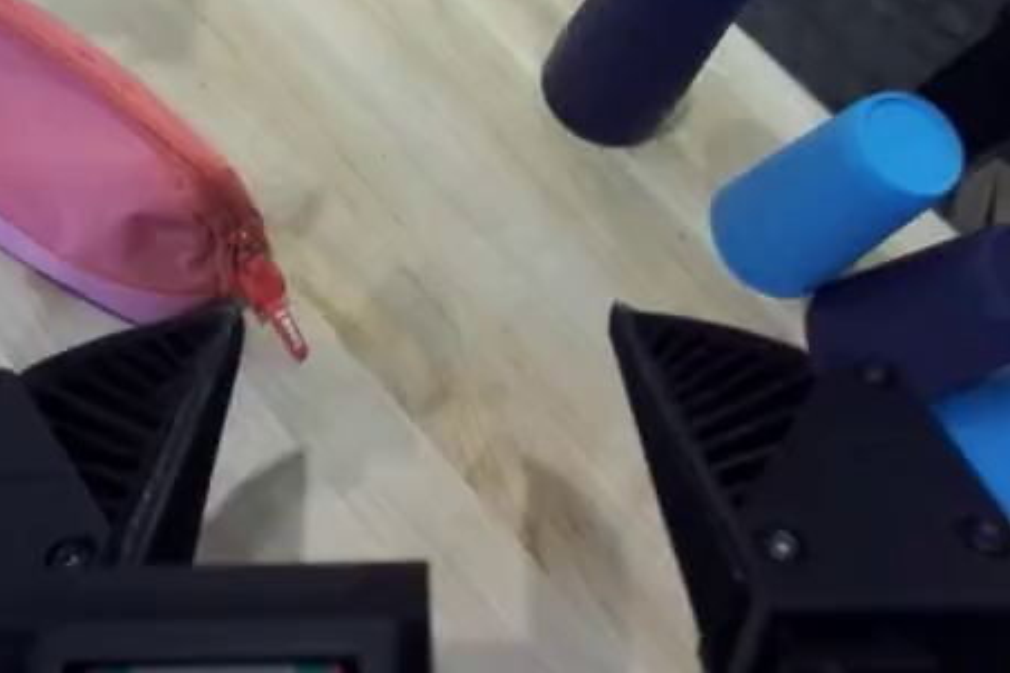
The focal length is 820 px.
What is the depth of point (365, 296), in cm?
39.3
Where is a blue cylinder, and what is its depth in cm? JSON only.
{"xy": [816, 204], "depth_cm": 37.9}
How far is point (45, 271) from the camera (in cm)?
35.5
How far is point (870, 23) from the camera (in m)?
1.762
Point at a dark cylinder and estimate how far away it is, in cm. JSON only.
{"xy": [646, 25], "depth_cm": 37.4}
